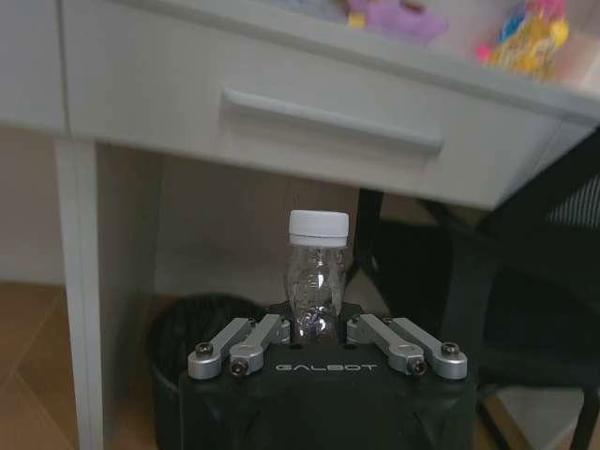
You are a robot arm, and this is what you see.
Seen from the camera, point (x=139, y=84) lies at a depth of 0.317 metres.
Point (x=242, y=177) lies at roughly 0.861 metres from the camera.
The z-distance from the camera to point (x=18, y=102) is 0.312 metres.
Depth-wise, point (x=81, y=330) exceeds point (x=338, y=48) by 0.136 metres.
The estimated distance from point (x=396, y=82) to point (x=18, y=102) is 0.338 metres.
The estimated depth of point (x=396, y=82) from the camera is 0.349 metres.
